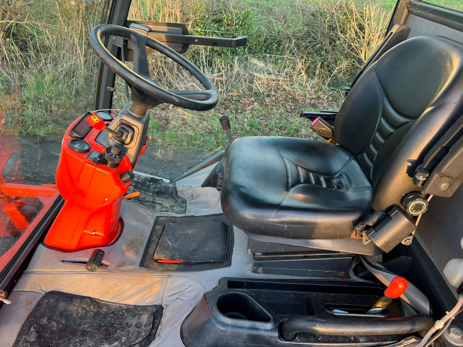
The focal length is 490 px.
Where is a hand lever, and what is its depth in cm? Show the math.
Pixel: (390, 294)
Opposite edges: (372, 313), (405, 278)
Apparent size = √((405 - 372)² + (313 - 278)²) = 48 px
Physical size ≈ 10.5 cm
Depth = focal length × physical size / apparent size = 490 × 10.5 / 48 = 107.2 cm
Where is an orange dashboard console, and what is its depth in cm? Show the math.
Pixel: (94, 179)
Opposite edges: (71, 251), (127, 105)
Apparent size = √((127 - 71)² + (251 - 105)²) = 156 px
Physical size ≈ 38.5 cm
Depth = focal length × physical size / apparent size = 490 × 38.5 / 156 = 120.9 cm
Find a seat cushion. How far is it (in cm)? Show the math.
Pixel: (293, 188)
Opposite edges: (224, 178), (370, 200)
Apparent size = √((370 - 224)² + (200 - 178)²) = 148 px
Physical size ≈ 35.4 cm
Depth = focal length × physical size / apparent size = 490 × 35.4 / 148 = 117.2 cm
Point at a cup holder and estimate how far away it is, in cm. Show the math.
Pixel: (241, 308)
Opposite edges: (217, 300), (271, 318)
Apparent size = √((271 - 217)² + (318 - 300)²) = 57 px
Physical size ≈ 13.8 cm
Depth = focal length × physical size / apparent size = 490 × 13.8 / 57 = 118.6 cm
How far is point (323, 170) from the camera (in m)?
1.295
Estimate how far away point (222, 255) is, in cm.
135.9
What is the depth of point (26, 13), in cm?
112.2
